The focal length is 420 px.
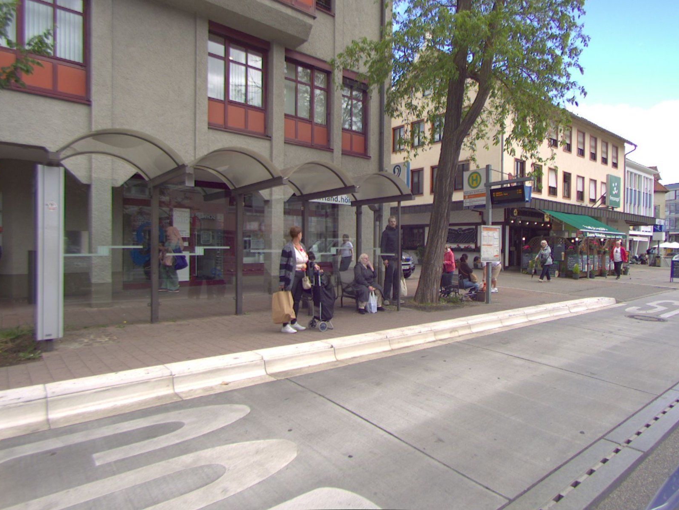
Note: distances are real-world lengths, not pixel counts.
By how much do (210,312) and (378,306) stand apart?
3369 millimetres

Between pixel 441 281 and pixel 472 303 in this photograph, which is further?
pixel 441 281

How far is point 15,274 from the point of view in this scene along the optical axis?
31.9 feet

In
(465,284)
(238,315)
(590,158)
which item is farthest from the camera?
(590,158)

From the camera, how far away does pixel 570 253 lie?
1916 cm

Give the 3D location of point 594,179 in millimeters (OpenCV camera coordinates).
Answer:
(18383, -5244, 29499)

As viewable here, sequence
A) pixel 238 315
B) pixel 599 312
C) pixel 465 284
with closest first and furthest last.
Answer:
pixel 238 315 < pixel 599 312 < pixel 465 284

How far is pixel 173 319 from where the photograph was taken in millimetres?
7471

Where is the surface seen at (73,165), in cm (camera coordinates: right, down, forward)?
(-516, -167, 843)

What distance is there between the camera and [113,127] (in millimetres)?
5260

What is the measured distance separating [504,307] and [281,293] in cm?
514

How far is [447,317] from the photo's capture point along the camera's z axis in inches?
298

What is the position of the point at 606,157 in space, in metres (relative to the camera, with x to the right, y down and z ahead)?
(20.49, -7.21, 31.31)

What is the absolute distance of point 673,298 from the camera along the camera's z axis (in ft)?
40.5

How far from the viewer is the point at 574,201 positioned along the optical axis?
74.6ft

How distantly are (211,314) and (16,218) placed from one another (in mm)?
5392

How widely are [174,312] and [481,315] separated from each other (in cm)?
579

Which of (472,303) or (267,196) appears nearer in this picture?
(472,303)

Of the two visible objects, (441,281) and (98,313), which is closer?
(98,313)

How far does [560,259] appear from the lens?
63.9ft

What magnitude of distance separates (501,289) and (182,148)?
10439 millimetres

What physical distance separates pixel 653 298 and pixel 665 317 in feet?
11.9

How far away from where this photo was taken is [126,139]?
29.5ft
